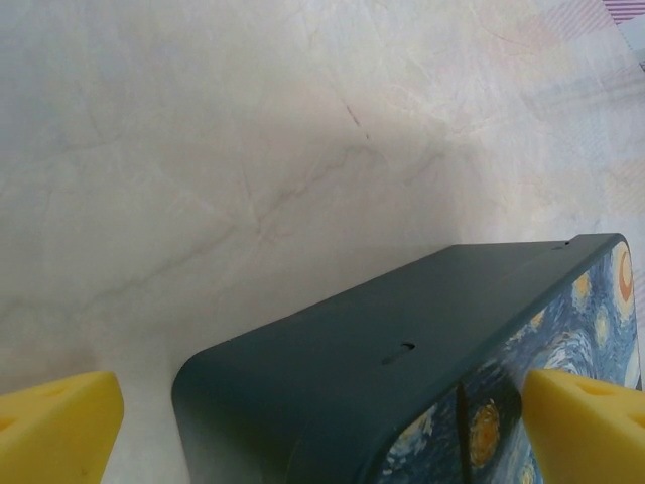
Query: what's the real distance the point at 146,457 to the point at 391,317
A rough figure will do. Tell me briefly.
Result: Roughly 80 mm.
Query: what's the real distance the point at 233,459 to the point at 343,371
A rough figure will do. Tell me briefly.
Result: Roughly 31 mm.
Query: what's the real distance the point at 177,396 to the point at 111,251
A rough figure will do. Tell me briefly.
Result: Roughly 44 mm.
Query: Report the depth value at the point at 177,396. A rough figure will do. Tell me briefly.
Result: Looks like 110 mm.
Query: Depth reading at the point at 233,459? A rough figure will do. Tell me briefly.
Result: Its depth is about 87 mm.
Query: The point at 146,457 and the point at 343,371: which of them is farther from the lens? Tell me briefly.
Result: The point at 146,457 is the farther one.
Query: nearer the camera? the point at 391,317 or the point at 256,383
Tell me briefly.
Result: The nearer one is the point at 256,383.
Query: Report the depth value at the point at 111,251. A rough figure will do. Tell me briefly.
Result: Roughly 106 mm.
